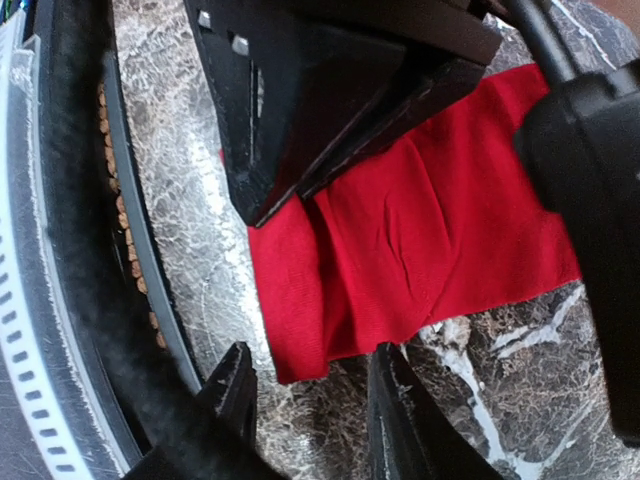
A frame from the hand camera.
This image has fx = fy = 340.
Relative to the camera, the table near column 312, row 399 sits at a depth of 4.7 inches.
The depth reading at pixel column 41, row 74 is 5.8 inches.
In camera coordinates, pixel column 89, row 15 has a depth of 5.8 inches.
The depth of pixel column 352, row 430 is 4.6 inches.
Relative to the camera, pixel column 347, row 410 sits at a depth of 4.6 inches.
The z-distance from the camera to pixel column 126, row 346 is 5.0 inches.
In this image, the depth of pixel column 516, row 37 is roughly 4.7 inches.
